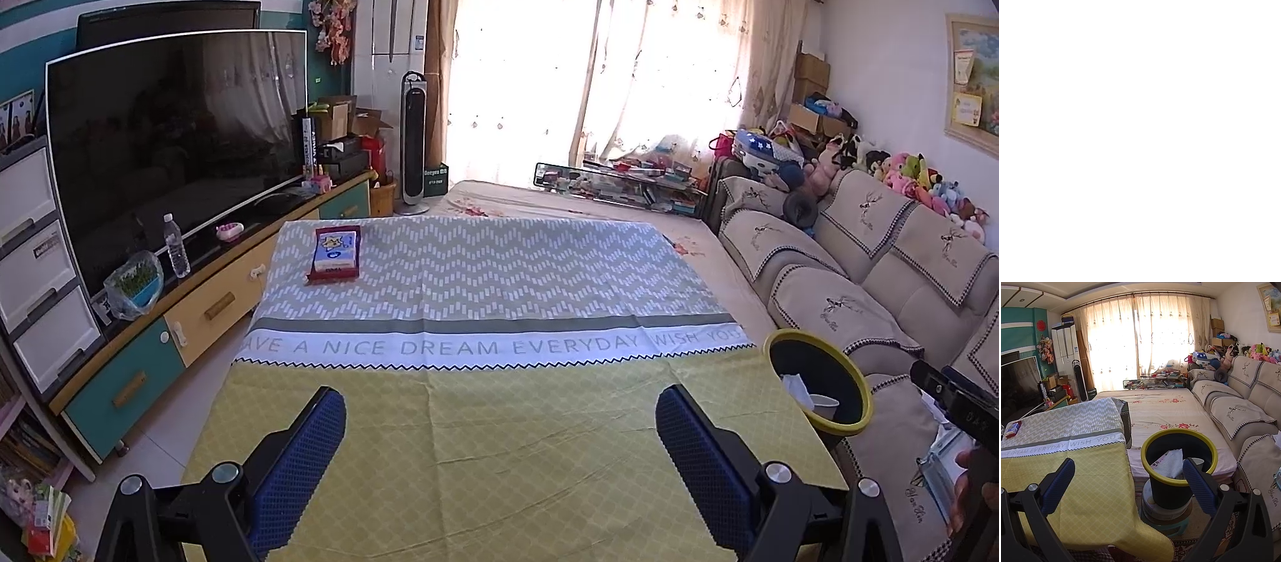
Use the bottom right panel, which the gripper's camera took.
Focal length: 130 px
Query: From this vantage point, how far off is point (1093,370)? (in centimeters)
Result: 272.4 centimeters, roughly.
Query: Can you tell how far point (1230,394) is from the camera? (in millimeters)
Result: 1357 millimeters.
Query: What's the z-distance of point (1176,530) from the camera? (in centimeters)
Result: I'd say 52.9 centimeters.
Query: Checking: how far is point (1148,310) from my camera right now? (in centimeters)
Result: It's about 201.7 centimeters away.
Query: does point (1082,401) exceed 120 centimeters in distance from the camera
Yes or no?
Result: Yes
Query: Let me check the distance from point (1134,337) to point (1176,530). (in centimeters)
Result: 300.3 centimeters
